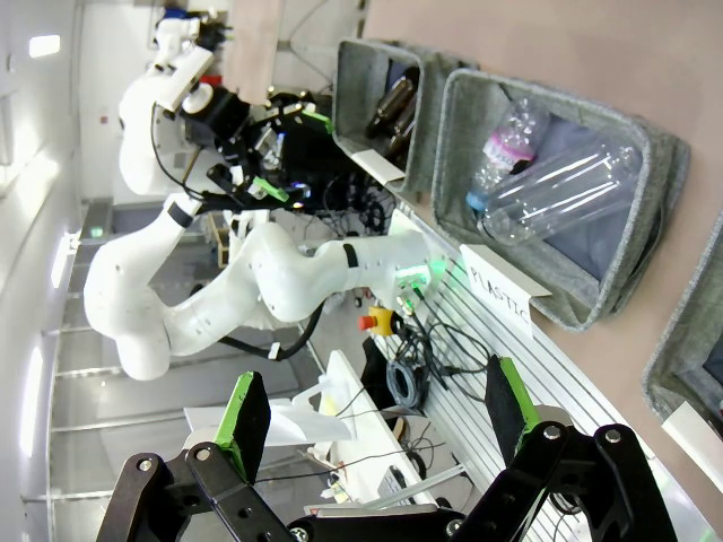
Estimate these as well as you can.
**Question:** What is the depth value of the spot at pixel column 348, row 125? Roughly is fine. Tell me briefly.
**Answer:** Maybe 83 centimetres.

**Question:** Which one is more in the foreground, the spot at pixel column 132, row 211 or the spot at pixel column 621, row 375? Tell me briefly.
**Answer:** The spot at pixel column 621, row 375 sits closer.

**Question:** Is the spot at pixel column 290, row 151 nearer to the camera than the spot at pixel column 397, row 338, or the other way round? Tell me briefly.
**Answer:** The spot at pixel column 397, row 338 sits closer.

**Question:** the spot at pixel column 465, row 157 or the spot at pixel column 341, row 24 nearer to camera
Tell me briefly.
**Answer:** Going with the spot at pixel column 465, row 157.

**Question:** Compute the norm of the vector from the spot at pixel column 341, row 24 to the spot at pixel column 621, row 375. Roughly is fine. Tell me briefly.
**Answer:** About 205 centimetres, straight-line.

